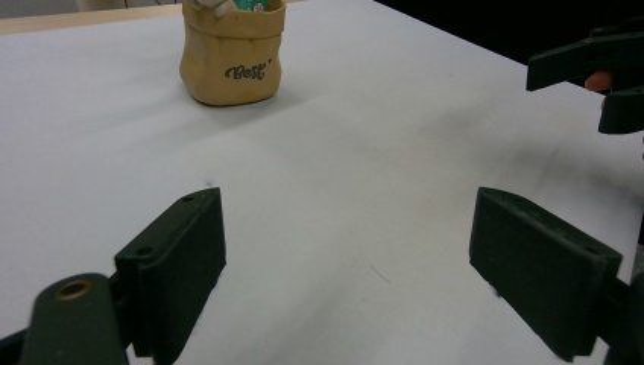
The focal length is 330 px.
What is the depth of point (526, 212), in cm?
7.9
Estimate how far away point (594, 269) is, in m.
0.062
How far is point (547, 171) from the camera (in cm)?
29.2
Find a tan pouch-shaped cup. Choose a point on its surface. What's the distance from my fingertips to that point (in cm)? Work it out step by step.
Where the fingertips would meet: pixel (349, 204), depth ≈ 11.4 cm
Tan pouch-shaped cup: pixel (231, 67), depth ≈ 25.2 cm
Ahead = object depth - fingertip depth = 25.2 - 11.4 = 13.8 cm
Right of the fingertips ≈ -7.8 cm
Down from the fingertips ≈ -9.6 cm
Distance = √(ahead² + right² + down²) = √(13.8² + (-7.8)² + (-9.6)²) = 18.5 cm
